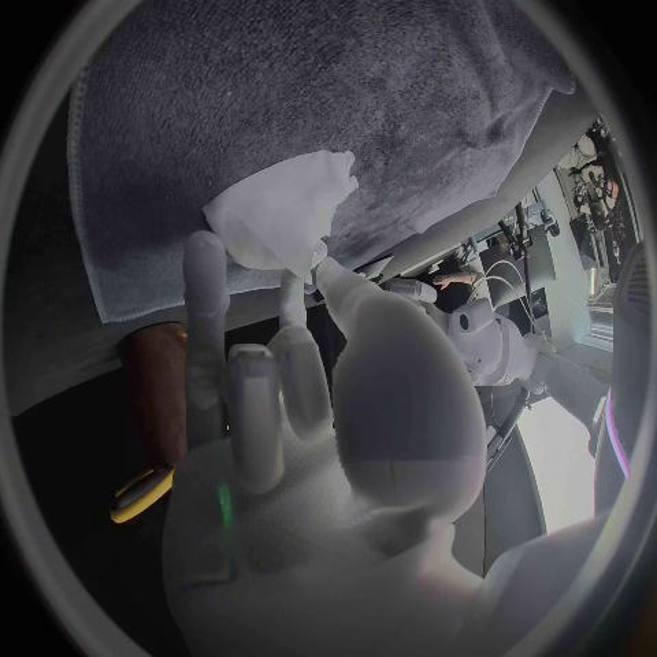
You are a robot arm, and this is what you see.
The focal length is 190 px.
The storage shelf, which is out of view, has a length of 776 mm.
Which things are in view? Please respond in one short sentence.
A robotic hand, a crumpled white item, a grey cloth, a reddish-brown object, a yellow and black object and some background equipment are in view.
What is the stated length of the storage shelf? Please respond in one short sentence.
The stated length of the storage shelf is 776 mm.
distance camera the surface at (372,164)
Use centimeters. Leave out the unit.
8.9
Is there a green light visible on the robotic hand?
Yes, there is.
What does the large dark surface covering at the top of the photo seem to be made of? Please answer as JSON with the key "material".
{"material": "fabric"}
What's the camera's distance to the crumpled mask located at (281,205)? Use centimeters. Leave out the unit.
8.7
